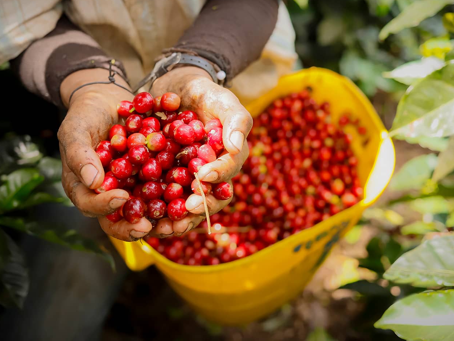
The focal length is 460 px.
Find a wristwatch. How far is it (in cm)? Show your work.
Location: (185, 60)
Endpoints: (152, 68), (225, 73)
Apparent size = √((225 − 152)² + (73 − 68)²) = 73 px
Real size ≈ 7.3 cm
Distance = focal length × real size / apparent size = 460 × 7.3 / 73 = 46.0 cm
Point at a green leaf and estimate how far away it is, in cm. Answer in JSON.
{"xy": [452, 97], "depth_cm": 38.9}
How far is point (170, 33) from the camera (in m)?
0.54
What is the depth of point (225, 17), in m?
0.49
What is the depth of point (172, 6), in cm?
50.8
